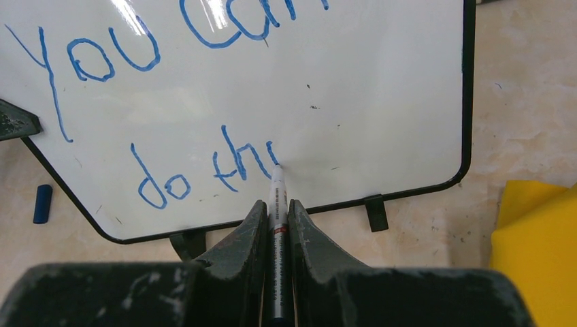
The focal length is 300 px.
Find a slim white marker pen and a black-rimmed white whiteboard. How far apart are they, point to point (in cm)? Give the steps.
Slim white marker pen: at (277, 194), depth ≈ 15.6 cm
Black-rimmed white whiteboard: at (381, 95), depth ≈ 17.5 cm
Offset across the image ≈ 8.4 cm
Depth offset = 17.5 − 15.6 = 1.9 cm
Straight-line distance = √(offset across the image² + depth offset²) = √(8.4² + 1.9²) = 8.6 cm
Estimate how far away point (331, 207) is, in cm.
22.1
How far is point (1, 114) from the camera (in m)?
0.20
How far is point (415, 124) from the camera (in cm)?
18.3
